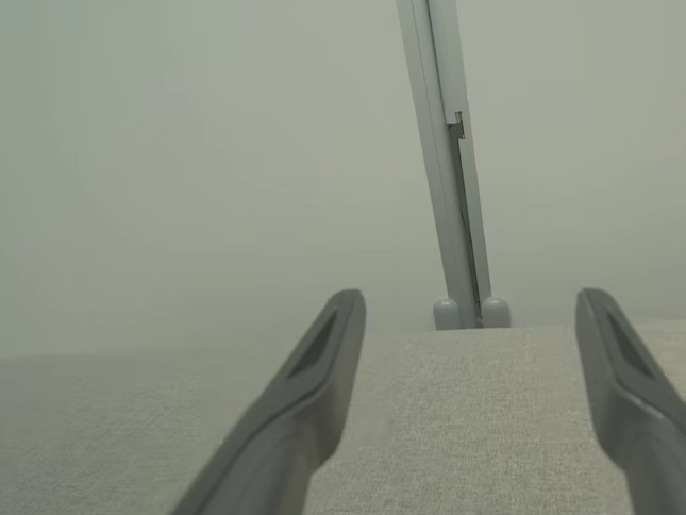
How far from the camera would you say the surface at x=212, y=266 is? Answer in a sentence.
As far as I can tell, the surface at x=212, y=266 is 33.6in from the camera.
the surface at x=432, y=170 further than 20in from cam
Yes.
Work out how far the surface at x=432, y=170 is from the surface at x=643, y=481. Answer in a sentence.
The distance of the surface at x=432, y=170 from the surface at x=643, y=481 is about 24.9in.
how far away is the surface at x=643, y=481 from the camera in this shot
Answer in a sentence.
In camera coordinates, the surface at x=643, y=481 has a depth of 2.6in.
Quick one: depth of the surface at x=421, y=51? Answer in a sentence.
The surface at x=421, y=51 sits 24.7in from the camera.
